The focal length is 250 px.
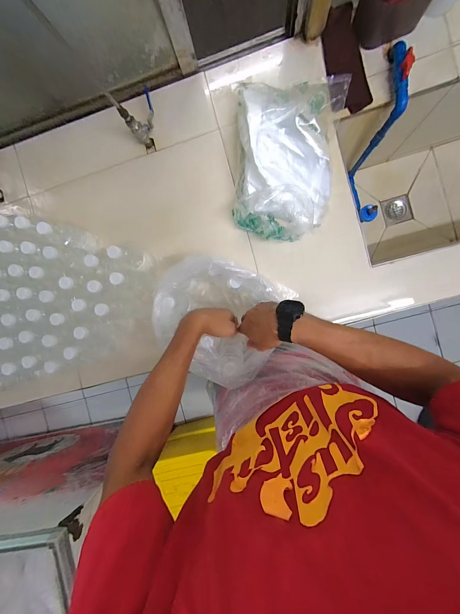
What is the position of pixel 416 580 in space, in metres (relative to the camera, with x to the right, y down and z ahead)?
(0.109, 0.159, 0.146)

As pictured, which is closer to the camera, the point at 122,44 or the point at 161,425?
the point at 161,425

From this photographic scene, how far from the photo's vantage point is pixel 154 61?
25.55 inches

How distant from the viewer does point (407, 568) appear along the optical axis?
0.153 metres

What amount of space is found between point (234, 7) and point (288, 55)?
180.6cm

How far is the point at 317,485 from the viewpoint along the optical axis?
242 mm

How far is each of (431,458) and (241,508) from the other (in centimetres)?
17.7

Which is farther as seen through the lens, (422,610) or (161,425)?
(161,425)

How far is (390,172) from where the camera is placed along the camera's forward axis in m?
0.989

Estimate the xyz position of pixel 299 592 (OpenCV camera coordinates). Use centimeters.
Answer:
(4.6, 19.0, 16.7)

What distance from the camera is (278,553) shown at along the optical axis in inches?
7.60

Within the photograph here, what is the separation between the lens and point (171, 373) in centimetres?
41.6

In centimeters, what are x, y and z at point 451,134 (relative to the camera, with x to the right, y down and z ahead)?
(89.9, -70.0, 102.1)

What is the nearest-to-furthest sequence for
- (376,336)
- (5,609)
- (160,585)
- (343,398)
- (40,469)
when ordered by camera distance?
1. (160,585)
2. (343,398)
3. (376,336)
4. (5,609)
5. (40,469)

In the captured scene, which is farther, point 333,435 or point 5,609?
point 5,609

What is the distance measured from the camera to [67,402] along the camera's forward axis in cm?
162.8

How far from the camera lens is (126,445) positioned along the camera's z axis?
339 millimetres

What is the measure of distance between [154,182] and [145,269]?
0.260 metres

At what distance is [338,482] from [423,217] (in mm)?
1172

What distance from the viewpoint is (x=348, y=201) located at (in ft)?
2.184

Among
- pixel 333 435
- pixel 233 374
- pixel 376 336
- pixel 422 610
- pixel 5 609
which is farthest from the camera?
pixel 5 609

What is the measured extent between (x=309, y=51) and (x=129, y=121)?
19.98 inches

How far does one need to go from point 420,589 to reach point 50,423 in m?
2.057
